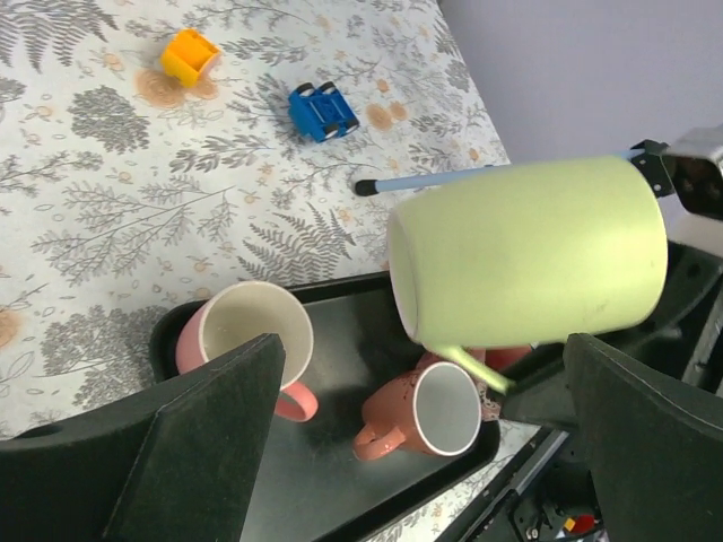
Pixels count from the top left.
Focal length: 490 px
Is it correct to say that the pale green ceramic mug sits nearer to the camera than the small yellow block at pixel (189, 54)?
yes
Which direction, left or right as seen in the image, should the pale green ceramic mug be nudged to get it closer to the small yellow block at pixel (189, 54)?
left
Lowering the maximum range of a depth filter until one of the small yellow block at pixel (189, 54) or the pale green ceramic mug is dropped, which goes first?
the small yellow block
If a pointer landed on the pale green ceramic mug when it was meant for the small yellow block at pixel (189, 54), which direction would correct it, left or right?
left
